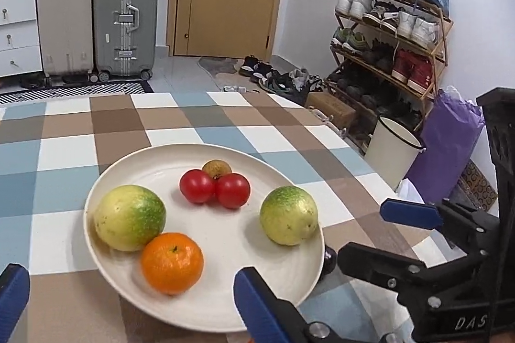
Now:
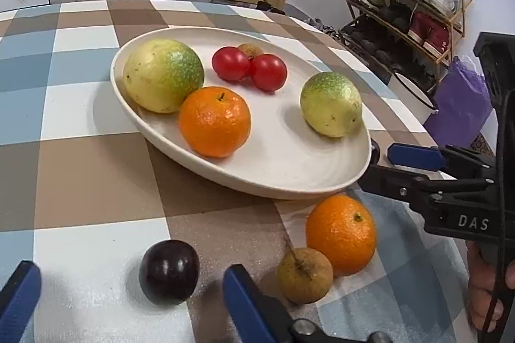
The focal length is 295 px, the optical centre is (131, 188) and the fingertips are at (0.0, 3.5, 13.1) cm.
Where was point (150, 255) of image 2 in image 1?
out of view
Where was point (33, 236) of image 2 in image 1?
out of view
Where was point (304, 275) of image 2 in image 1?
out of view
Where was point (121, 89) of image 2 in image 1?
[92, 234]
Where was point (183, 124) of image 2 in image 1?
[144, 268]
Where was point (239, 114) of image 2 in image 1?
[191, 261]
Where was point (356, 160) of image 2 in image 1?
[312, 266]
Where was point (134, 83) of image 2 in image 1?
[102, 232]
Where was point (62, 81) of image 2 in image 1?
[45, 209]
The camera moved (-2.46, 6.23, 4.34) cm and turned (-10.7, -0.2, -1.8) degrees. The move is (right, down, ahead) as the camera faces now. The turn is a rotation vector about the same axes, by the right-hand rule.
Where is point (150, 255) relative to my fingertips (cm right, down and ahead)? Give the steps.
In image 1: out of view, so can't triangulate
Estimated depth ≈ 13.2 cm
Right of the camera = (x - centre x) · depth / focal length = (150 - 131) · 13.2 / 295 = 0.9 cm
Down from the camera = (y - centre y) · depth / focal length = (255 - 188) · 13.2 / 295 = 3.0 cm
From the fingertips = (right, down, depth) - fingertips = (0.9, 3.0, 13.2) - (0.0, 3.5, 13.1) = (0.9, -0.5, 0.1) cm
Would closing now pinch that exact spot? yes
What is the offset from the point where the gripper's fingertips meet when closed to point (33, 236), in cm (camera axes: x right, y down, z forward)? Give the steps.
In image 1: out of view, so can't triangulate
Estimated depth ≈ 15.9 cm
Right of the camera ≈ -5.6 cm
Down from the camera ≈ 2.7 cm
From the fingertips = (right, down, depth) - fingertips = (-5.6, 2.7, 15.9) - (0.0, 3.5, 13.1) = (-5.6, -0.8, 2.8) cm
Would closing now pinch that exact spot? no
